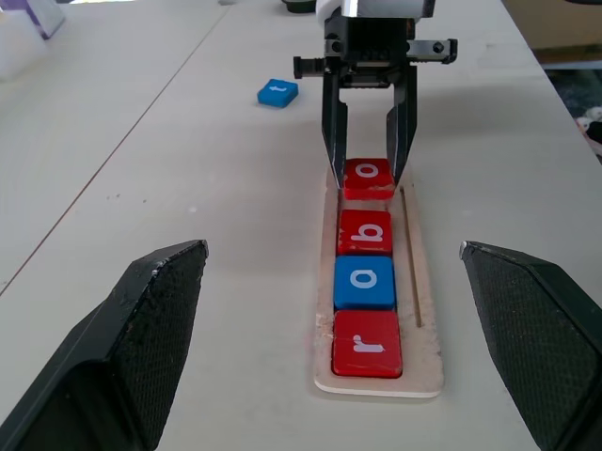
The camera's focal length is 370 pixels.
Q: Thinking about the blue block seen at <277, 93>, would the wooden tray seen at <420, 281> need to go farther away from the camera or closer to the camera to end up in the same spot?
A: farther
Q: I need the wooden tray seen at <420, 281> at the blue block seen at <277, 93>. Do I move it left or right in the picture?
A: left
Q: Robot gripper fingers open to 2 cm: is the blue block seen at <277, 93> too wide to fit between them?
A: yes
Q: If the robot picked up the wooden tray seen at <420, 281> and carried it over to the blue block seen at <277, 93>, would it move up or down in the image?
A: up
